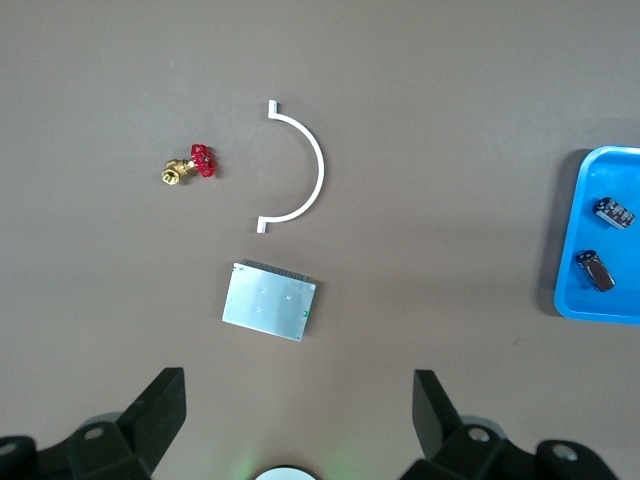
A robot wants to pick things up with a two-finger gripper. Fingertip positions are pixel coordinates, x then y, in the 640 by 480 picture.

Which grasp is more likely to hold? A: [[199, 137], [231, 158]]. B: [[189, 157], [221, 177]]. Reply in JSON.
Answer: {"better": "B", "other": "slips"}

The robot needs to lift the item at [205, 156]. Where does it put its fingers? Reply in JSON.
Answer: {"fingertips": [[195, 138], [218, 182]]}

